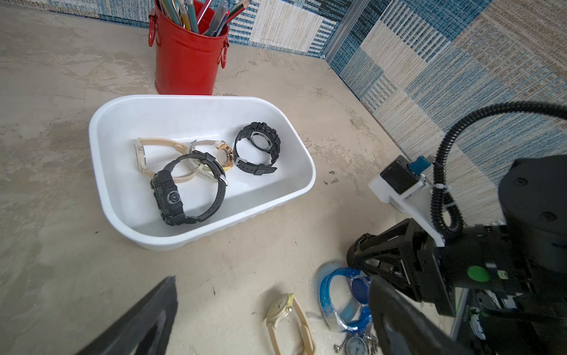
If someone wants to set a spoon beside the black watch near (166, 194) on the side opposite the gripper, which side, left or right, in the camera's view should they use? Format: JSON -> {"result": "left"}
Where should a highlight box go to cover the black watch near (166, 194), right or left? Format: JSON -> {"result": "left"}
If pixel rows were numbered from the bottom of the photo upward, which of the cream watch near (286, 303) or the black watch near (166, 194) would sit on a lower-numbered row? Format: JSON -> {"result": "the cream watch"}
